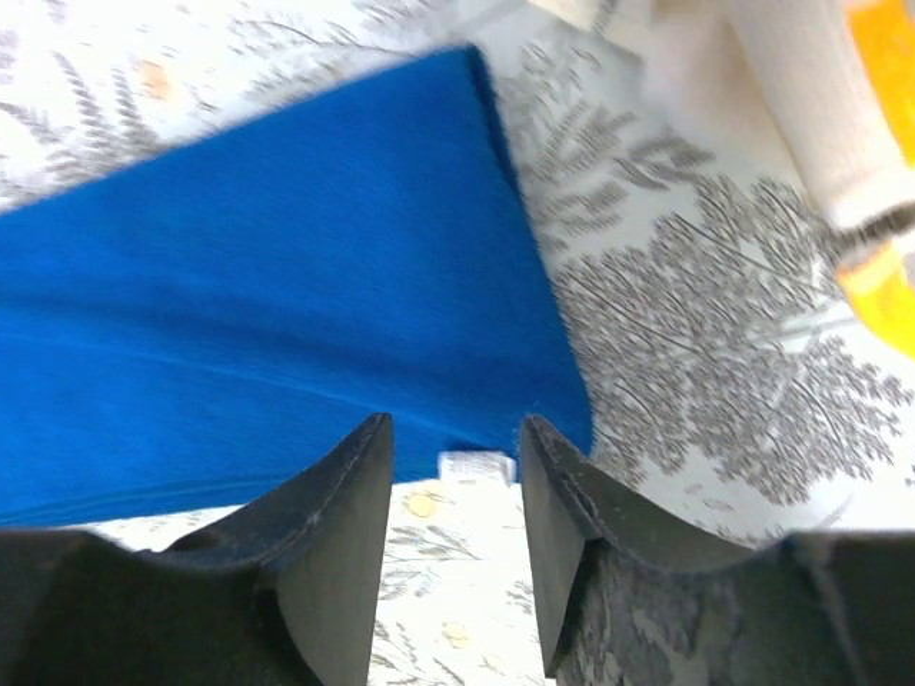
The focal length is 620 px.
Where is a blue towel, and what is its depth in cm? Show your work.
Location: (130, 346)
Edge pixels: (163, 156), (225, 503)
Size in pixels = sqrt((225 - 163)^2 + (503 - 156)^2) = 352 px
Real size: about 14.6 cm
Distance from the camera = focal length * real size / size in pixels = 620 * 14.6 / 352 = 25.7 cm
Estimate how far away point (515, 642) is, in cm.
25.2
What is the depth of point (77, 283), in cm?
25.9
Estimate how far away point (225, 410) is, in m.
0.26
